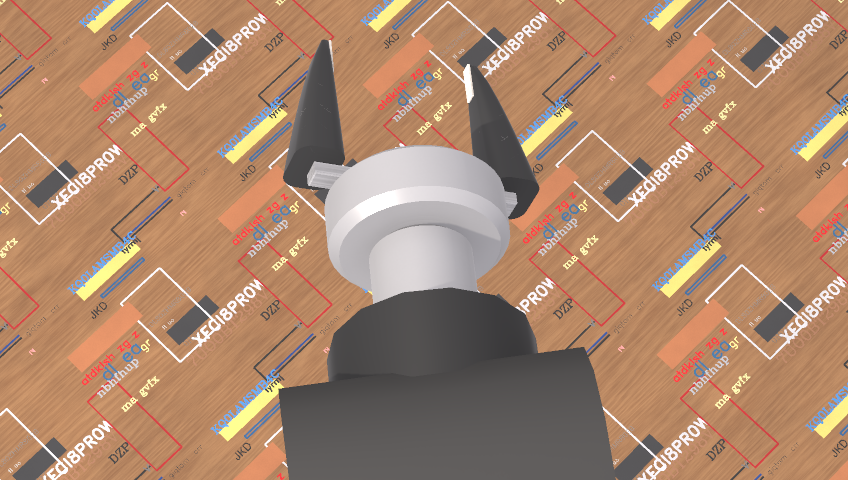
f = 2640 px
Q: Report the depth value at the spot at (442,475). In cm, please.
A: 91
Q: Find which of the spot at (317,170) and the spot at (568,173) lies farther from the camera.
A: spot at (568,173)
Q: Depth-wise, which is further back, the spot at (740,138) or the spot at (373,235)?
A: spot at (740,138)
Q: How much distance separates the camera from the spot at (295,197)? In cm, please.
A: 209
Q: what is distance of the spot at (92,413) to the camera
In cm, please.
A: 203
